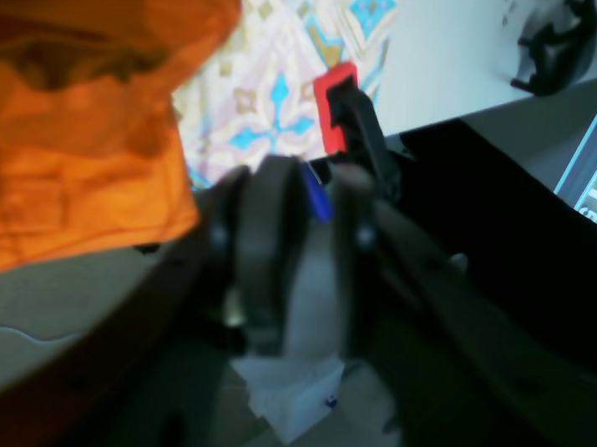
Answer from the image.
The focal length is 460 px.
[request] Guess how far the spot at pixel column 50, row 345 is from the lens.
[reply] 45.4 inches
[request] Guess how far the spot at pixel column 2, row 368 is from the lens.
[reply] 43.2 inches
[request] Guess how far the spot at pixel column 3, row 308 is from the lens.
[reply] 40.3 inches
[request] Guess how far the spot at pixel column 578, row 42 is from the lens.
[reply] 14.7 inches
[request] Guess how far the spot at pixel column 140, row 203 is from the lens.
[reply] 7.6 inches
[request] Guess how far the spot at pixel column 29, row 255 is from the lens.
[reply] 7.1 inches
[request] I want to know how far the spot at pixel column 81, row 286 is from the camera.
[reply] 44.4 inches
